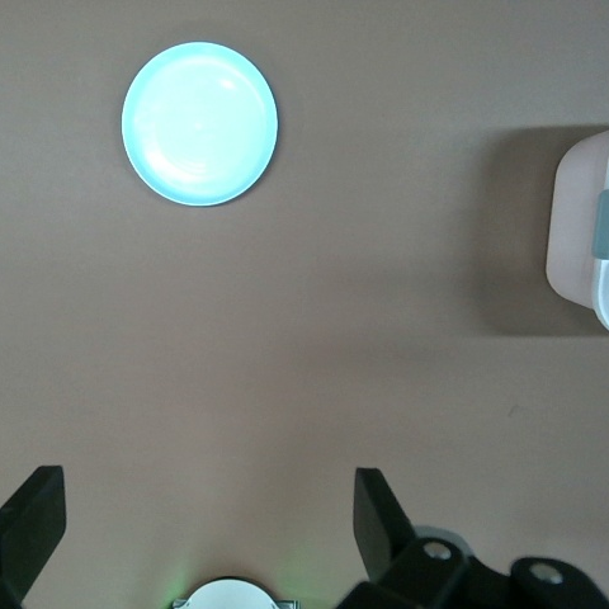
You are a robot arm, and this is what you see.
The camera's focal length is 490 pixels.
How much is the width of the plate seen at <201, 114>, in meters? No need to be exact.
Best guess: 0.18 meters.

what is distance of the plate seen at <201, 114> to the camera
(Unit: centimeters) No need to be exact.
59 centimeters, roughly.

